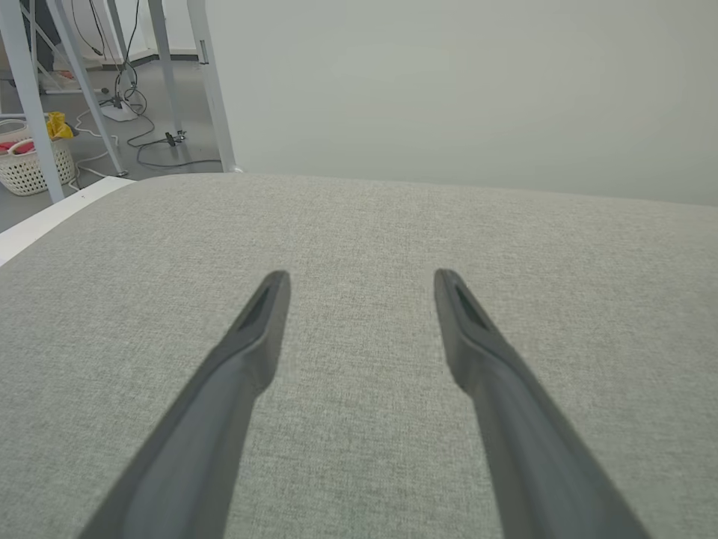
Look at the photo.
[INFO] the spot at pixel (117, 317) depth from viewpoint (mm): 227
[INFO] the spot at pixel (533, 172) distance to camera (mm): 579
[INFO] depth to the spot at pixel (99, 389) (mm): 188
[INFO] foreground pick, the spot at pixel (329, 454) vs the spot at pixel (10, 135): spot at pixel (329, 454)
